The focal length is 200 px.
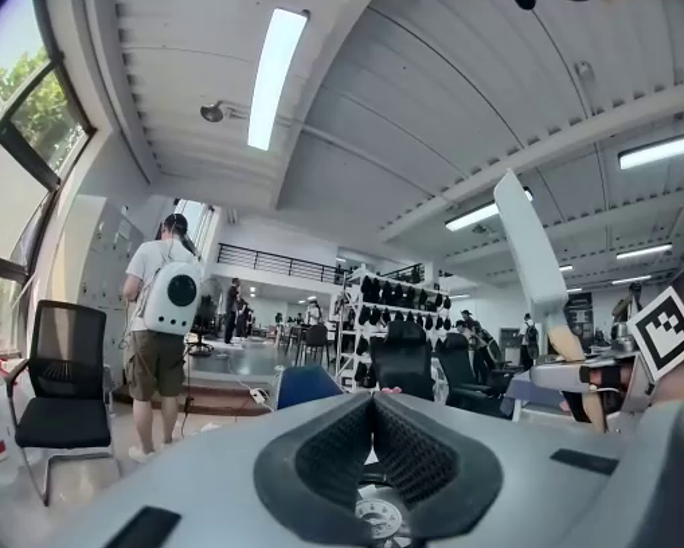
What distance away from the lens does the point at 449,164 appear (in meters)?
1.992

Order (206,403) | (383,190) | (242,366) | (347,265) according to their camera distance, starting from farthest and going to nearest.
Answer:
(347,265), (242,366), (383,190), (206,403)

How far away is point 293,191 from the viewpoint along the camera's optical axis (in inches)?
118.38

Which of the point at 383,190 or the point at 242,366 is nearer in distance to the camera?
the point at 383,190

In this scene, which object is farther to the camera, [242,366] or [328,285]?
[328,285]

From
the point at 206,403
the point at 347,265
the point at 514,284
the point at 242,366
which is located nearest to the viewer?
the point at 206,403

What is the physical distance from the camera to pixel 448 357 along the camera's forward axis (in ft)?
5.401

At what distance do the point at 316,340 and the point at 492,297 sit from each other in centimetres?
438.8

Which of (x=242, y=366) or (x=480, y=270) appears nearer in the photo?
(x=242, y=366)

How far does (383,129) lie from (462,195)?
123.5 cm

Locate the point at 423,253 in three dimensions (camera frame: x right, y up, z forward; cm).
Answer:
(175.1, 46.9, 414.8)

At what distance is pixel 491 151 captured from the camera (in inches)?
64.79

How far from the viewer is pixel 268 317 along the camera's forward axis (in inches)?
212.80

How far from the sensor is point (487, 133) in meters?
1.482

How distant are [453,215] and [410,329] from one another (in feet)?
7.780

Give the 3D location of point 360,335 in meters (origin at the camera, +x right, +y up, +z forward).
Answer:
(0.259, -0.871, 2.796)

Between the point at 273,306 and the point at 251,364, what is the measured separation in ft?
7.269

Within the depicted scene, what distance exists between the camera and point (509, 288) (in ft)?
13.102

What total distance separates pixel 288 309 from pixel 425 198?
4.440 meters

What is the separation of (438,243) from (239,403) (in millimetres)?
4285

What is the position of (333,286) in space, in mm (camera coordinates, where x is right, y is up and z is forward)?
(-220, -343, 5478)

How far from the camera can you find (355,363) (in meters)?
2.648

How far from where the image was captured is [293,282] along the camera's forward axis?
5.217 m
